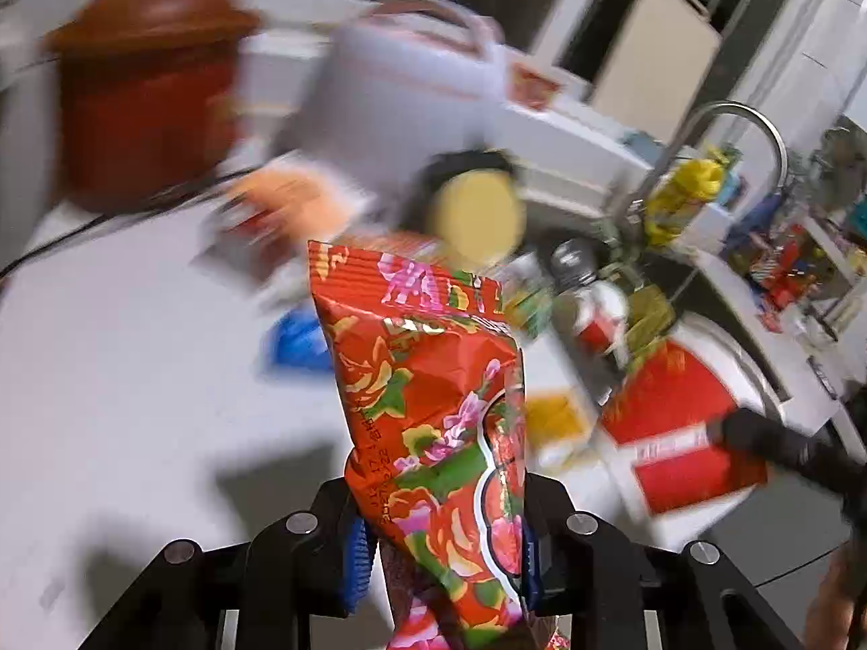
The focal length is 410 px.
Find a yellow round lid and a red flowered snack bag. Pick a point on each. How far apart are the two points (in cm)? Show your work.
Yellow round lid: pixel (478, 217), depth ~ 34.6 cm
Red flowered snack bag: pixel (441, 442), depth ~ 7.6 cm
Offset in the image plane ~ 13.4 cm
Depth offset = 34.6 - 7.6 = 27.0 cm
Distance = sqrt(offset in the image plane**2 + depth offset**2) = sqrt(13.4**2 + 27.0**2) = 30.1 cm
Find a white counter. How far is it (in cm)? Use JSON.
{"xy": [106, 395], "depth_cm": 19.6}
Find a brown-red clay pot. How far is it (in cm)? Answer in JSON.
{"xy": [153, 106], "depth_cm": 22.5}
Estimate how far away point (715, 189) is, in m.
0.67
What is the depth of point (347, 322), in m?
0.08
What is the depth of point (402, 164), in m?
0.35
